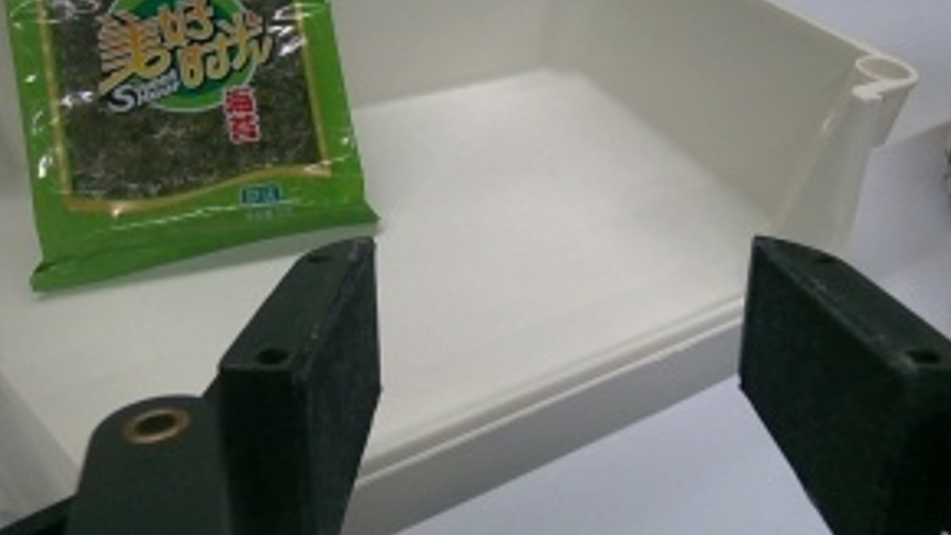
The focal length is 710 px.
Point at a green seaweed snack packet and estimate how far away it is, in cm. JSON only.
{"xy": [191, 146], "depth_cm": 24.2}
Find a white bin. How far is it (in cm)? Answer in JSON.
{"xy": [618, 119], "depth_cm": 34.3}
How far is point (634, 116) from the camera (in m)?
0.342
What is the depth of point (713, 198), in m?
0.299
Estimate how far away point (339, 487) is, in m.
0.084
